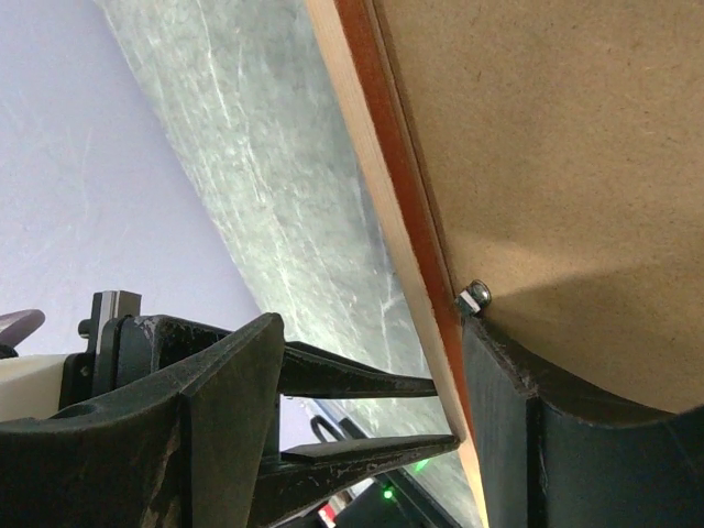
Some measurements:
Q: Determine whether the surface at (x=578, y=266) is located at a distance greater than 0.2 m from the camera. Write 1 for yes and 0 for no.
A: 0
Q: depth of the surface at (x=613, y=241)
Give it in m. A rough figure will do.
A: About 0.09 m.
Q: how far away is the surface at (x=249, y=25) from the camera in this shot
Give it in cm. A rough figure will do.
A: 19 cm from the camera.
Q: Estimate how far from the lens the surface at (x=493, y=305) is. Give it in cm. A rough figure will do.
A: Roughly 13 cm from the viewpoint.
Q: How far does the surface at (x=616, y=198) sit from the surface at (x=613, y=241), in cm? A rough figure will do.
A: Looks like 1 cm.
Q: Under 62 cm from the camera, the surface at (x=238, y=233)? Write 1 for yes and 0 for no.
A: 1
